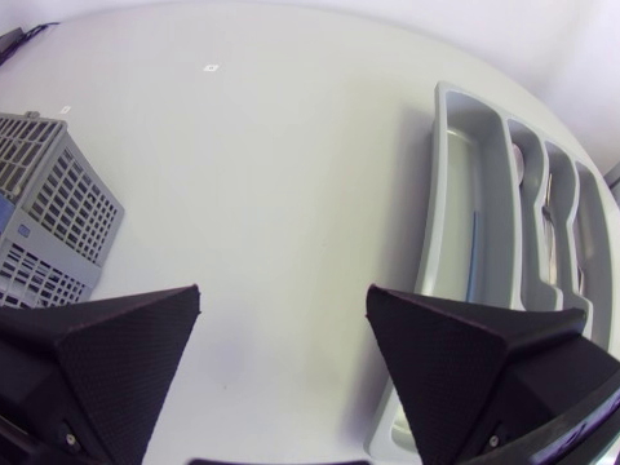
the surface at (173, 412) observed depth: 17.3 cm
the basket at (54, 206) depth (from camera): 13.9 cm
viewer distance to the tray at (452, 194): 27.8 cm
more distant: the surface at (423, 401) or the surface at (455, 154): the surface at (455, 154)
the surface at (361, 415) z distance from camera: 18.7 cm
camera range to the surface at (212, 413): 17.7 cm
